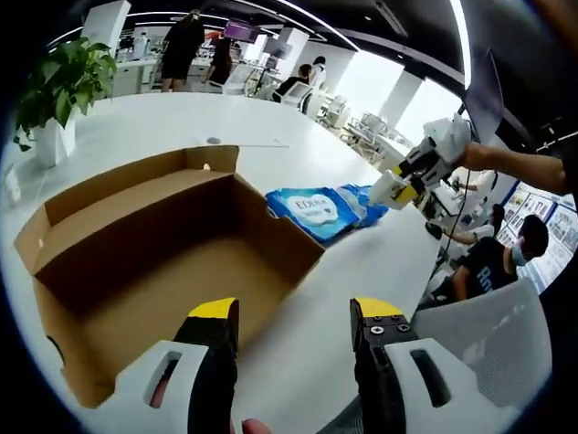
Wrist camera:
What's the distance from my viewpoint to the point at (156,260)? Use millimeters. Answer in a sentence.

From the viewpoint of this photo, the point at (156,260) is 200 millimetres away.

How far away does the point at (369,155) sit from the point where this was shot? Use millimeters. Tell me briefly.

The camera depth at the point at (369,155) is 3698 millimetres.

Say the depth of the point at (391,187). Use millimeters. Answer in a sentence.

Judging by eye, the point at (391,187) is 303 millimetres from the camera.

Find the distance between the point at (391,187) and the point at (288,196). Use millimeters. Answer in a sentence.

Measured point to point, the point at (391,187) and the point at (288,196) are 188 millimetres apart.

